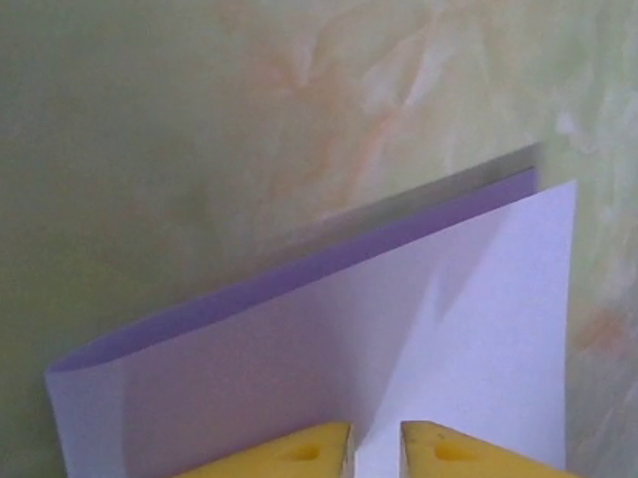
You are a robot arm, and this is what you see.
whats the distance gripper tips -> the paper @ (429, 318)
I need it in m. 0.021 metres
